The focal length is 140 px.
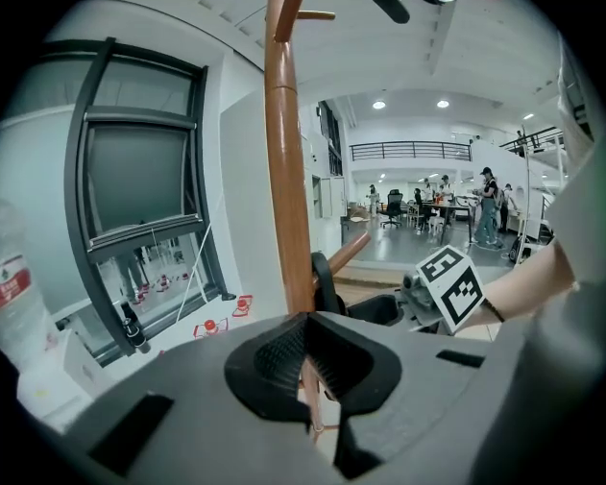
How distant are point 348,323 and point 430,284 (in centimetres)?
14.0

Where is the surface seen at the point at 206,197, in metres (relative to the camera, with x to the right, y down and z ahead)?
(-0.769, -0.361, 1.009)

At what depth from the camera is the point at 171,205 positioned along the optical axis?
3.123 ft

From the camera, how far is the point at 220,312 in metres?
0.962

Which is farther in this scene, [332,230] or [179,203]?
[332,230]

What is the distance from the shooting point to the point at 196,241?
120.4cm

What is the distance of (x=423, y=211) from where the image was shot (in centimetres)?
302.6

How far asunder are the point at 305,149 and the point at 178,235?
47.36 inches

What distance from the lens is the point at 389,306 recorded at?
0.209 metres

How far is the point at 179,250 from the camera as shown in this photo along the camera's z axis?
4.127ft

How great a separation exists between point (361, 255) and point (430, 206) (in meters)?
2.417

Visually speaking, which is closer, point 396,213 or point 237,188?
point 237,188

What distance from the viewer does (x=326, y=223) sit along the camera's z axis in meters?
1.604

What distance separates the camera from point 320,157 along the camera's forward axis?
138.5 centimetres

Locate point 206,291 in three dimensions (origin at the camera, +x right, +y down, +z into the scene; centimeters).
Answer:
(-92.4, 47.0, 119.7)

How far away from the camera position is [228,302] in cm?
109.9

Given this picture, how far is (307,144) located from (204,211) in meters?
1.026

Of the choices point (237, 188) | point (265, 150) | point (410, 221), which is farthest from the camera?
point (410, 221)

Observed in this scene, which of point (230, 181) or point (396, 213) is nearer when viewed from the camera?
point (230, 181)

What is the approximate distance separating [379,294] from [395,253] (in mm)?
2303

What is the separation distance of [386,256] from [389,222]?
7.617 ft

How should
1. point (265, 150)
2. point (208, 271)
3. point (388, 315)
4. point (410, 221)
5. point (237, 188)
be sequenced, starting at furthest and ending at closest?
point (410, 221), point (208, 271), point (237, 188), point (265, 150), point (388, 315)

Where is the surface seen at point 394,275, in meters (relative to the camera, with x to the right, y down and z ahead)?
(1.128, 0.407, 1.600)
